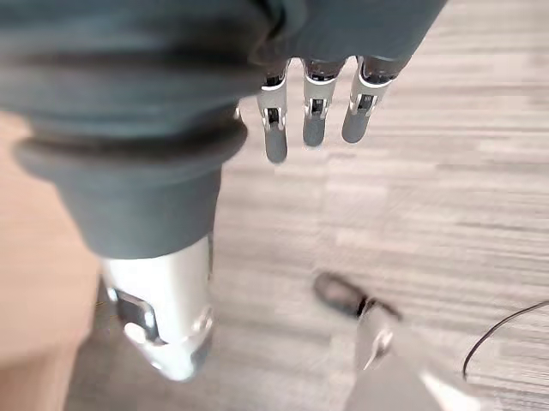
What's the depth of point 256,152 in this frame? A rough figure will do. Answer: 69 cm
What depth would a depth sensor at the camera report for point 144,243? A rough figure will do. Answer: 7 cm
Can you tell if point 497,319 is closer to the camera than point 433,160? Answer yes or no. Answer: Yes
